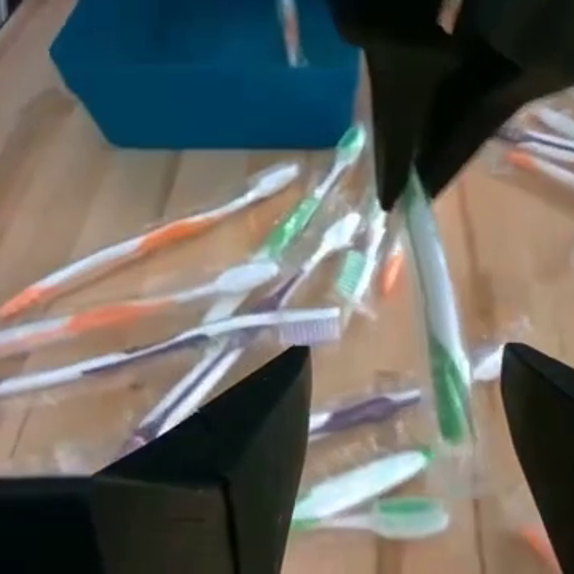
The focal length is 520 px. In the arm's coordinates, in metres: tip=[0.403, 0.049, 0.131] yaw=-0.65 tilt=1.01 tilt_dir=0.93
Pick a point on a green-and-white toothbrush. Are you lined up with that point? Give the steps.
Green-and-white toothbrush: at (405, 517)
Where the gripper would land, going straight down: (399, 518)
Error right in the image ≈ 0.002 m
Error up in the image ≈ 0.000 m
Image right, in the arm's axes = (cos(yaw), sin(yaw)) = (cos(-0.65), sin(-0.65)) = (0.796, -0.605)
Image up, in the arm's axes = (-sin(yaw), cos(yaw)) = (0.605, 0.796)
Move = error right · image right + error up · image up = 0.002 · (0.796, -0.605) + 0.000 · (0.605, 0.796) = (0.002, -0.001) m
Goal = tip + move = (0.403, 0.049) + (0.002, -0.001) = (0.405, 0.048) m
Length of the move = √(0.002² + (-0.001)²) = 0.002 m
Lined up (within 0.02 m)? 0.002 < 0.02, so yes
